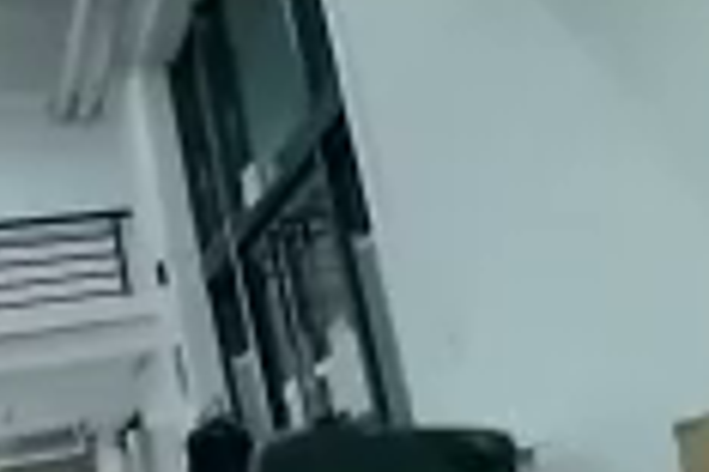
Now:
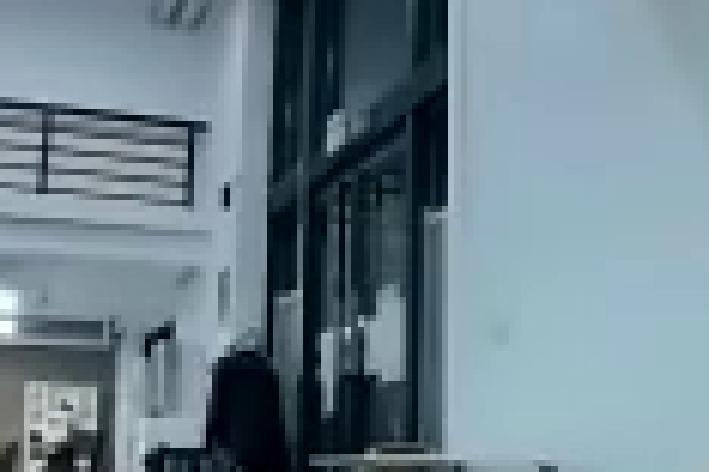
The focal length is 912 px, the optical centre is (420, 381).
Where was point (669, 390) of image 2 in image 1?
[629, 347]
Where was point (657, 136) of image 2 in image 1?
[556, 102]
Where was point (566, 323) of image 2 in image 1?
[513, 311]
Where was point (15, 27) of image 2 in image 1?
out of view
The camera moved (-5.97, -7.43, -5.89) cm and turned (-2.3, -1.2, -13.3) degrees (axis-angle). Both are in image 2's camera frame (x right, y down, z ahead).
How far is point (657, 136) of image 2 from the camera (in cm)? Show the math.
Same point in image 1: (556, 102)
Lens distortion: too large to triangulate
Depth ≈ 260.6 cm
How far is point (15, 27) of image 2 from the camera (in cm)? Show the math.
Same point in image 1: out of view, so can't triangulate
Depth ≈ 588.9 cm
